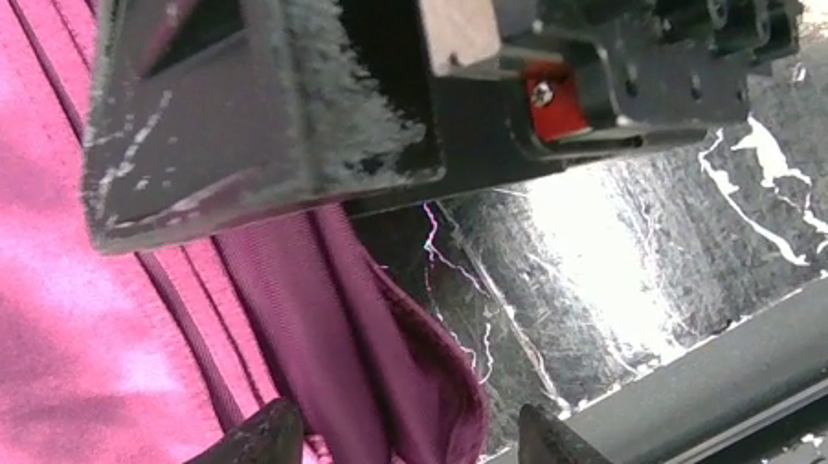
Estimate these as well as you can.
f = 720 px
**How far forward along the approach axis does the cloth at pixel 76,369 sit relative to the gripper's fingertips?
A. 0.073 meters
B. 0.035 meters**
B

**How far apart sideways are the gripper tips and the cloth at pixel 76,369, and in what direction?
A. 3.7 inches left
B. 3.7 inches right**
A

